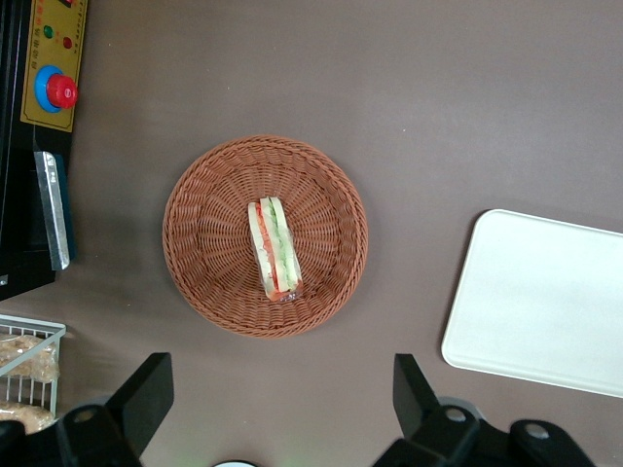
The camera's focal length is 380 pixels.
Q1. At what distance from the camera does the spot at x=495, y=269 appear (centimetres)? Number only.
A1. 59.0

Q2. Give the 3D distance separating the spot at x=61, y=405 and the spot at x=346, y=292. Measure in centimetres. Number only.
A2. 52.1

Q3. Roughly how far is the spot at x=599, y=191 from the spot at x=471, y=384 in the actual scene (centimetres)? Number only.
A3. 36.3

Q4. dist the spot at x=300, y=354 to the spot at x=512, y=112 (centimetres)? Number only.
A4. 49.5

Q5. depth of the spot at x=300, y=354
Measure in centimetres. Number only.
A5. 62.0

